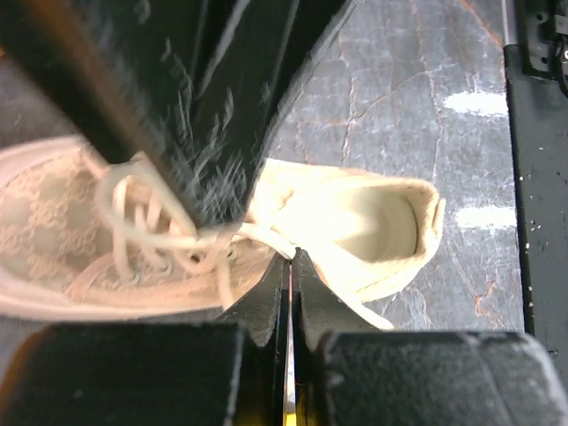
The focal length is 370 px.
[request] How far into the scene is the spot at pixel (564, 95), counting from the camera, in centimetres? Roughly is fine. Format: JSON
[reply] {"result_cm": 31}
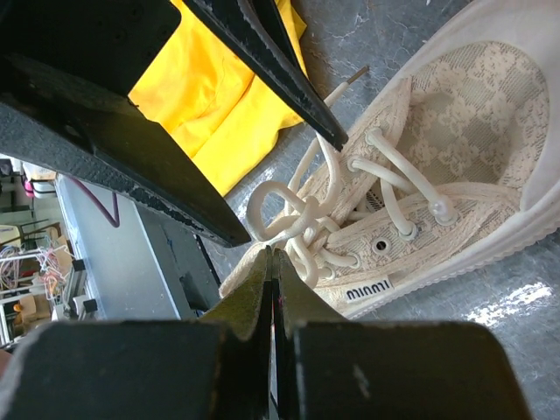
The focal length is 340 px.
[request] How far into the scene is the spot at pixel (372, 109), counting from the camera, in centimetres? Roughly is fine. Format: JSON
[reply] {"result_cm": 17}
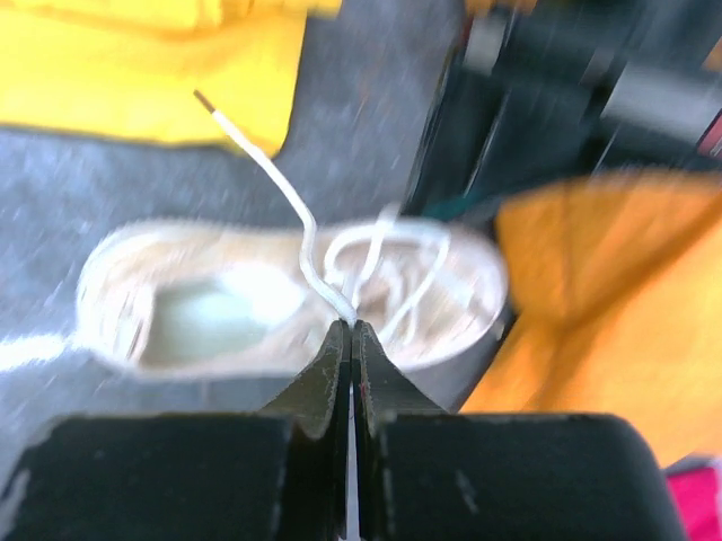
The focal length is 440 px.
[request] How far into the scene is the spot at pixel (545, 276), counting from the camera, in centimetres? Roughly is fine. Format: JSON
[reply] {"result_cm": 30}
